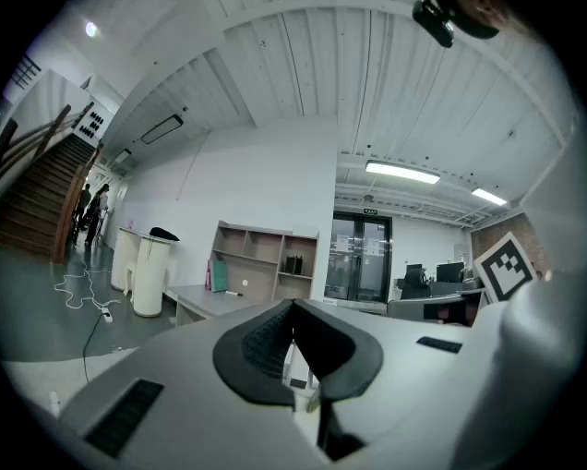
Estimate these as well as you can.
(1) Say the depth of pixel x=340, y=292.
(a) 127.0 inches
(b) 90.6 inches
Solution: a
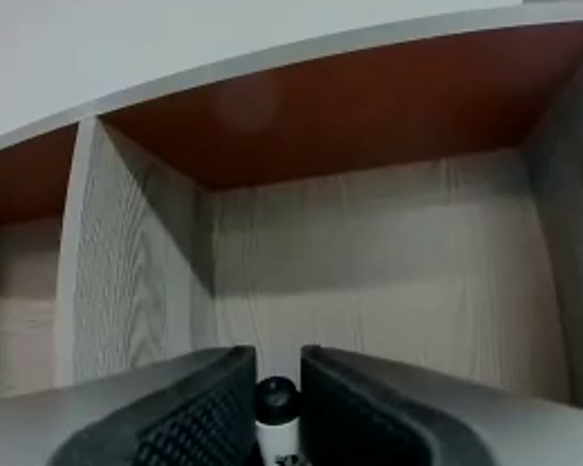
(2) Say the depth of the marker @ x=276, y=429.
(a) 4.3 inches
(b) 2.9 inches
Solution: a
